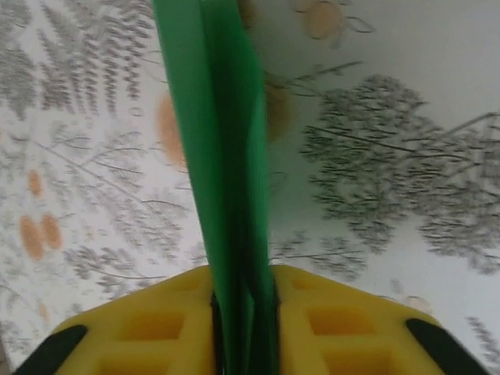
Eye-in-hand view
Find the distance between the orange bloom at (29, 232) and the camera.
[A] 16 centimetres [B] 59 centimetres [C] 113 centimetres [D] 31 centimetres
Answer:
D
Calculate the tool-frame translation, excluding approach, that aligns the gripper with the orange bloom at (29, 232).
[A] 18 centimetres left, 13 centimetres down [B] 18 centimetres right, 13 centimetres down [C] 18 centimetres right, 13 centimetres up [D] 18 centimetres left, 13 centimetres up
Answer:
A
